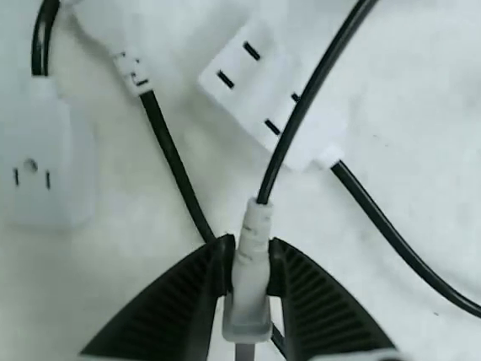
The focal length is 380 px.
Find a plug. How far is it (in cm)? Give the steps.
Position in the image: (45, 143)
Edges: (39, 77), (49, 227)
Size in pixels = √((49 − 39)² + (227 − 77)²) = 150 px
Real size ≈ 5.5 cm
Distance = focal length × real size / size in pixels = 380 × 5.5 / 150 = 13.9 cm
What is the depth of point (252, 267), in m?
0.121
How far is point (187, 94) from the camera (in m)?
0.147
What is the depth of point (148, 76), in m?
0.144
